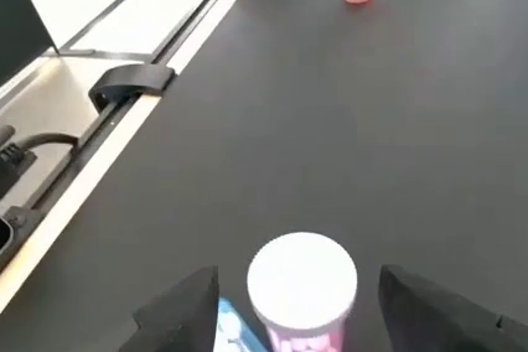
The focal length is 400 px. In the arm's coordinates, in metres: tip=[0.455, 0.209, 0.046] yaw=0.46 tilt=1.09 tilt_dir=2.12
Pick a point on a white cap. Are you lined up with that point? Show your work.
White cap: pixel (303, 270)
Spot straight below the gripper: (298, 279)
Error right in the picture ≈ 0.002 m
Error up in the picture ≈ -0.004 m
Picture right, in the arm's axes = (cos(yaw), sin(yaw)) = (cos(0.46), sin(0.46)) = (0.896, 0.444)
Picture up, in the arm's axes = (-sin(yaw), cos(yaw)) = (-0.444, 0.896)
Move = error right × picture right + error up × picture up = 0.002 × (0.896, 0.444) + (-0.004) × (-0.444, 0.896) = (0.004, -0.003) m
Goal = tip + move = (0.455, 0.209) + (0.004, -0.003) = (0.459, 0.206) m
Length of the move = √(0.004² + (-0.003)²) = 0.005 m
Lined up (within 0.02 m)? 0.005 < 0.02, so yes
